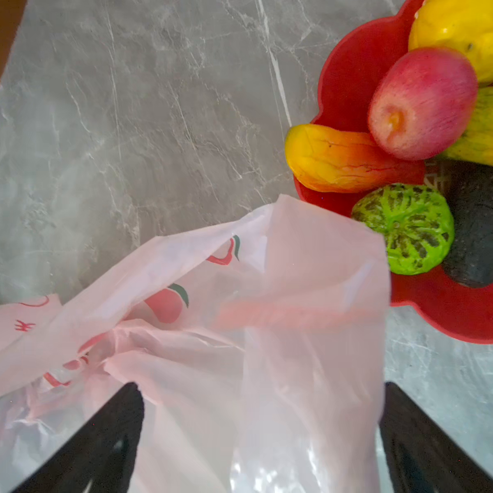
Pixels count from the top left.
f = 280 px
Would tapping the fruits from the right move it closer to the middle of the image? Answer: yes
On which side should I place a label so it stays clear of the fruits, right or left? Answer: left
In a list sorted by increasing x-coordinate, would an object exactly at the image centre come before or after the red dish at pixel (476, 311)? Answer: before
